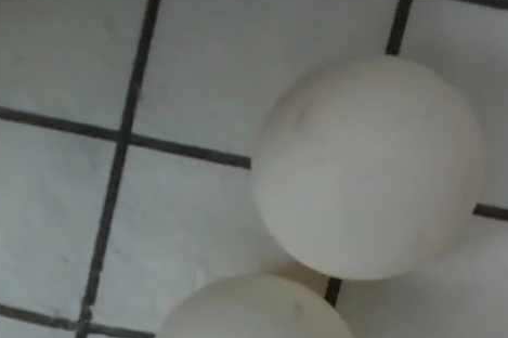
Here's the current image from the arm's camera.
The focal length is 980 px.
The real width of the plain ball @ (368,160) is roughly 3.9 centimeters.
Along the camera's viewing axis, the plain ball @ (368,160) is 16.0 centimeters out.
